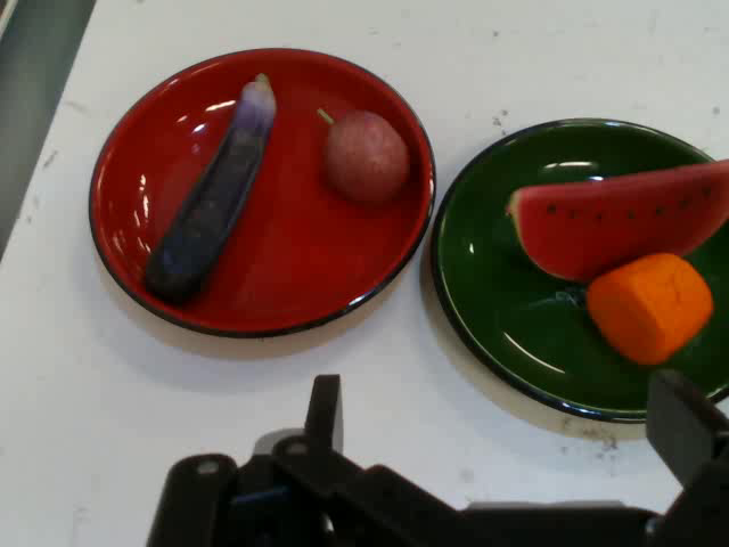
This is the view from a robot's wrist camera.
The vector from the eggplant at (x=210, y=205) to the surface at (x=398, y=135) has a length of 13.9 centimeters.
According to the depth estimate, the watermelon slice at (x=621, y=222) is 41.7 centimeters from the camera.
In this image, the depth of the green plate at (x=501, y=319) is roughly 45.3 centimeters.
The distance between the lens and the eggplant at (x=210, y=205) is 46.8 centimeters.
